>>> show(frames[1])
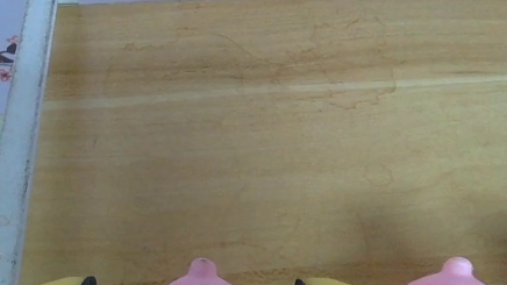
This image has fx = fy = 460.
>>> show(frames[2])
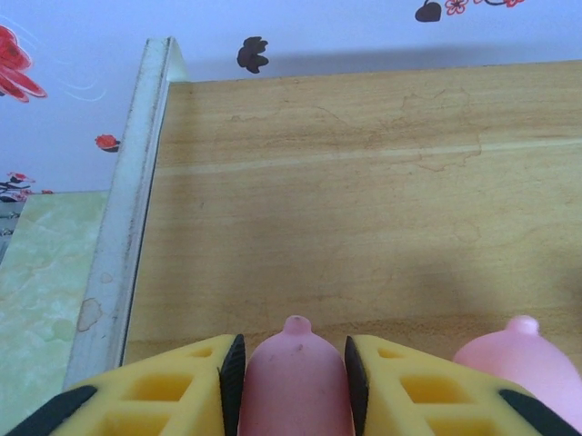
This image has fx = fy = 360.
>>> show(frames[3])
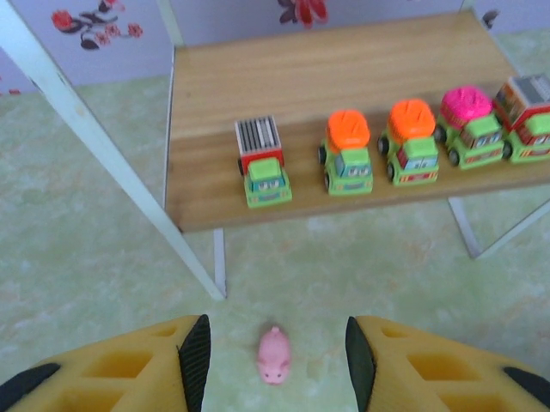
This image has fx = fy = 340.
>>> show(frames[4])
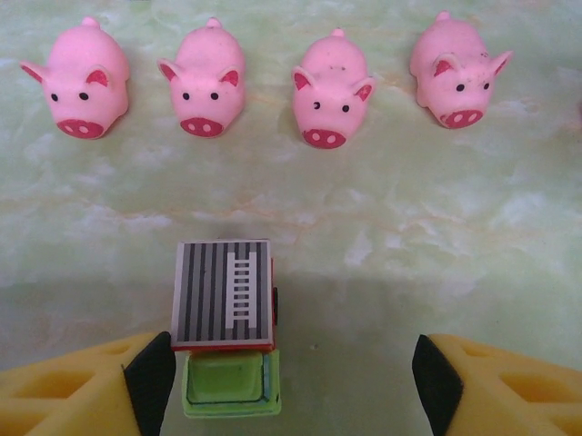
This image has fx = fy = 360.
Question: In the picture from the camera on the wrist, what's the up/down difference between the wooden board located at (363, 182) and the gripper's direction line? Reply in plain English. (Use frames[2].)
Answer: In the wrist view, the vertical jog that puts the tool tip in line with the wooden board located at (363, 182) is 1.4 cm up.

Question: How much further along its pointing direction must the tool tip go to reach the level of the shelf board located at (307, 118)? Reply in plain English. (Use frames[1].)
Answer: The approach-axis offset between the TCP and the shelf board located at (307, 118) is 8.6 cm.

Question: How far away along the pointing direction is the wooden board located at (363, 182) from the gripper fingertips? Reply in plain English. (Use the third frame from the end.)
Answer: Counting only the direction the gripper points, the wooden board located at (363, 182) is ahead of the jaw tips by 6.6 cm.

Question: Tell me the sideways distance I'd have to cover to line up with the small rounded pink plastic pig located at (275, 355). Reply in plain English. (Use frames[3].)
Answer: Compared with the fingertips, the small rounded pink plastic pig located at (275, 355) sits off to the side by 0.3 cm left.

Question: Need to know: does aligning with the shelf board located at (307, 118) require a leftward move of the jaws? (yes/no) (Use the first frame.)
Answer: no

